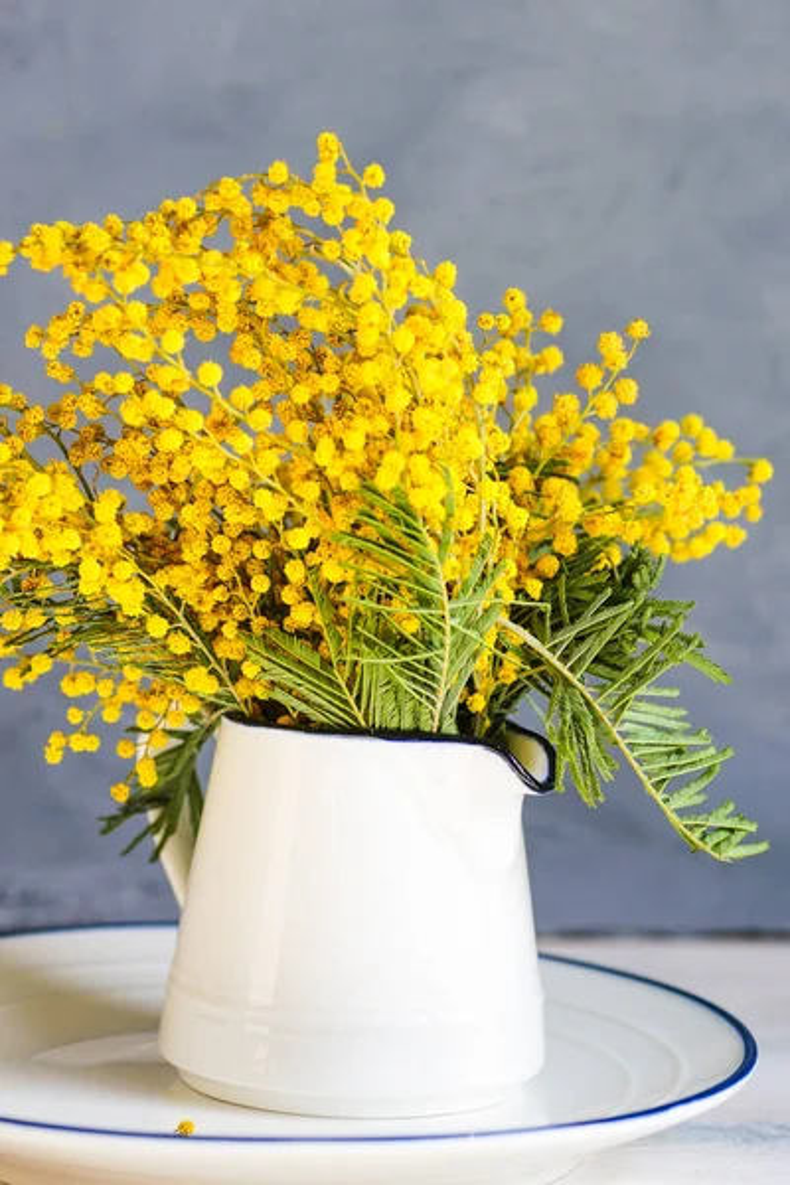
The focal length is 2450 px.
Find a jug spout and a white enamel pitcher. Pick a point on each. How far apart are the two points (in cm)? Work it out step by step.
Jug spout: pixel (528, 757), depth: about 71.7 cm
White enamel pitcher: pixel (358, 925), depth: about 68.0 cm
Offset in the image plane: about 6.6 cm
Depth offset = 71.7 - 68.0 = 3.7 cm
Straight-line distance = sqrt(offset in the image plane^2 + depth offset^2) = sqrt(6.6^2 + 3.7^2) = 7.6 cm
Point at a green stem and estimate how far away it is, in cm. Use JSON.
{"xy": [609, 729], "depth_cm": 70.1}
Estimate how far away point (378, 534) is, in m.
0.655
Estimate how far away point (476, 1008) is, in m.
0.688
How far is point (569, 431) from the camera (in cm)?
71.2
